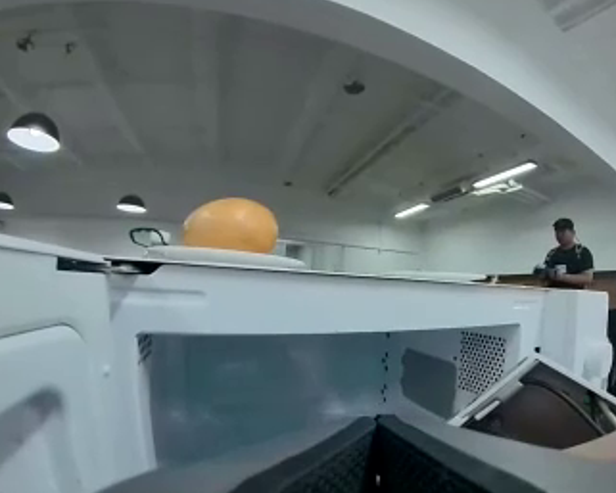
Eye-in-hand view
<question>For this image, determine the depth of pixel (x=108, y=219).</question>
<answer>roughly 476 cm</answer>
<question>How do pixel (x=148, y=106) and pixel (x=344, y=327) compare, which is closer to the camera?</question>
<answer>pixel (x=344, y=327)</answer>
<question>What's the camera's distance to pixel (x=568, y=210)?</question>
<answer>roughly 354 cm</answer>
